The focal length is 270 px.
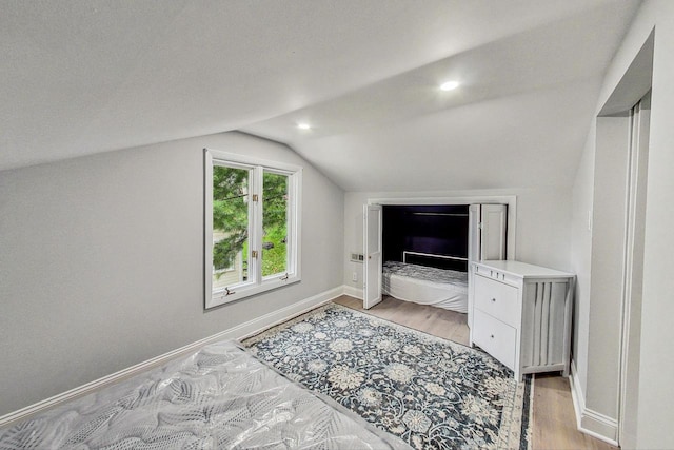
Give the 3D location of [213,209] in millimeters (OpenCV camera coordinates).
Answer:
(-1279, -163, 2770)

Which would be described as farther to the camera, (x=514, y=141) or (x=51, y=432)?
(x=514, y=141)

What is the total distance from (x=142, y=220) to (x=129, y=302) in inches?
26.5

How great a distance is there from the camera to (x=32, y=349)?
1.76 metres

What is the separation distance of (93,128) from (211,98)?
0.50 metres

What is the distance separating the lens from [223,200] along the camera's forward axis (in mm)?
2914

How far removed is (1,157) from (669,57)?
2.58 m

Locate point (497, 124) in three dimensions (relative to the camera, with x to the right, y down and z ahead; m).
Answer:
(1.36, -0.85, 2.26)

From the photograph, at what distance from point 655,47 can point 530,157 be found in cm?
183

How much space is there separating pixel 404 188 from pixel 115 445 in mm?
3534

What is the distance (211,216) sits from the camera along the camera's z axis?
2689 millimetres

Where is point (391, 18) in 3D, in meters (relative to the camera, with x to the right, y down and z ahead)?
(0.17, -0.63, 0.82)

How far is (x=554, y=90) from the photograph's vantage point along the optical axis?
183 cm

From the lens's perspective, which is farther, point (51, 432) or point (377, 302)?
point (377, 302)

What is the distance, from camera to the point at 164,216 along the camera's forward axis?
7.80ft

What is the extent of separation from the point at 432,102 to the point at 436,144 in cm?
73

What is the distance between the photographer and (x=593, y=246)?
1.67 metres

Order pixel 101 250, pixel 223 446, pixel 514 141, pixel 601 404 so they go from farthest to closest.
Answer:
pixel 514 141 > pixel 101 250 > pixel 601 404 > pixel 223 446

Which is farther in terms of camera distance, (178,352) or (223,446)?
(178,352)

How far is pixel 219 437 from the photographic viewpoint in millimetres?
1153

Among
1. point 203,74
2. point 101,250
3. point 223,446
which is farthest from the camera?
point 101,250

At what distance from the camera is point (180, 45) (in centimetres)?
65

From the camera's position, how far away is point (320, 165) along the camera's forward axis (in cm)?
378
